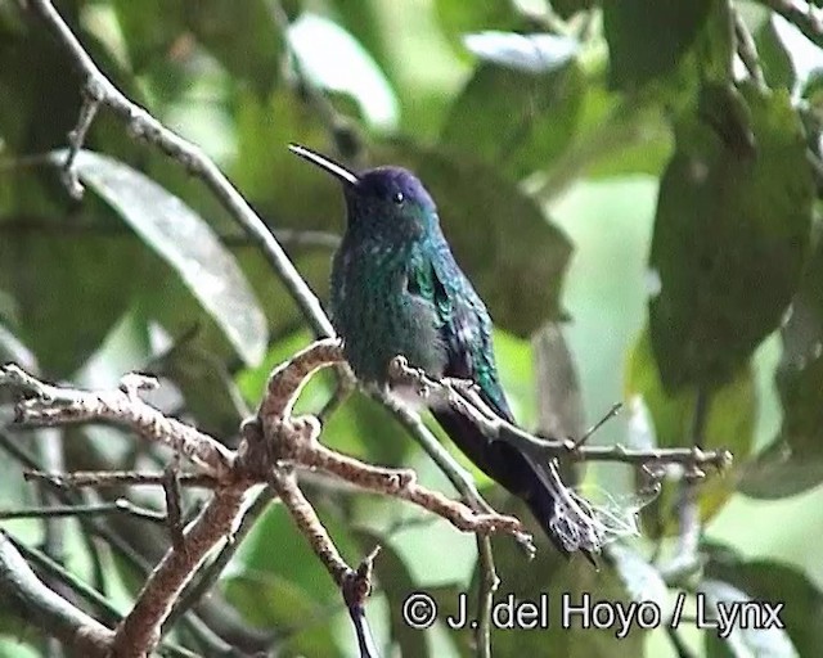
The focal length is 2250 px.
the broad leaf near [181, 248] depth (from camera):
20.8 inches
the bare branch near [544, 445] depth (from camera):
15.2 inches
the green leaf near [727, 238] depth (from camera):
21.2 inches
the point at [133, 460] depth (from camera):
25.4 inches
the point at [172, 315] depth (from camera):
25.6 inches
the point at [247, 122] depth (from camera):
26.3 inches
